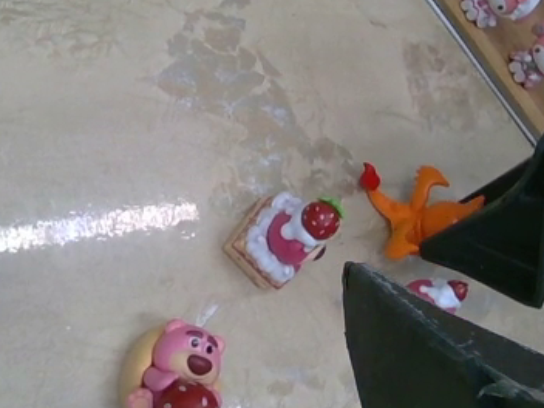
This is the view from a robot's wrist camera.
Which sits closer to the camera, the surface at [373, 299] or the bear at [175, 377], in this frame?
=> the surface at [373, 299]
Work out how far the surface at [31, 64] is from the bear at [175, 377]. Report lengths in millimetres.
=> 191 mm
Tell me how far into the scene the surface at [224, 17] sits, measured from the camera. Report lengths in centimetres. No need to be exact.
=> 41 cm
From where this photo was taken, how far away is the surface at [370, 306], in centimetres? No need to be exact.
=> 13 cm
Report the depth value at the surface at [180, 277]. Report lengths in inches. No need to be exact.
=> 14 in
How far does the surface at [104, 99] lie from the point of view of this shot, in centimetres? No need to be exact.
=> 35 cm
